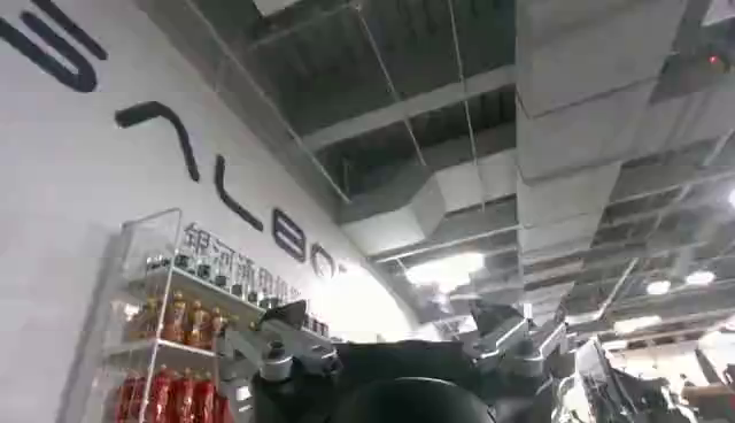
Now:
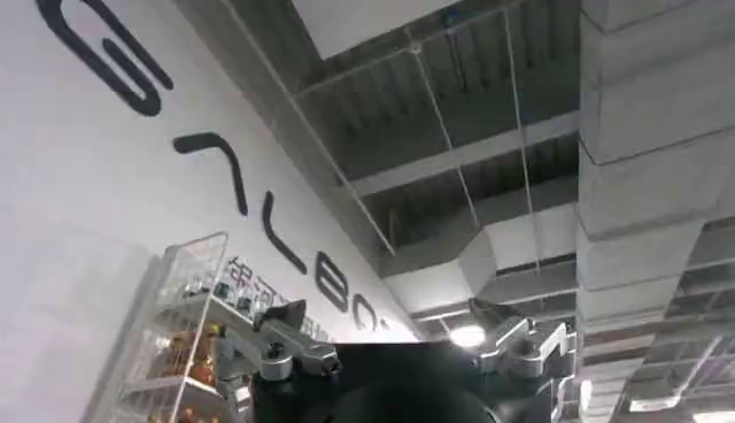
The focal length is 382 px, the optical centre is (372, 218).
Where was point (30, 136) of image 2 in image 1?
out of view
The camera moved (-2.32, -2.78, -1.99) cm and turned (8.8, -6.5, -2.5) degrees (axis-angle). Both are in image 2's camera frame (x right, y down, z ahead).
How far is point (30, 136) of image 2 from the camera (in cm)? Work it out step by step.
In image 1: out of view, so can't triangulate
Depth ≈ 37.2 cm
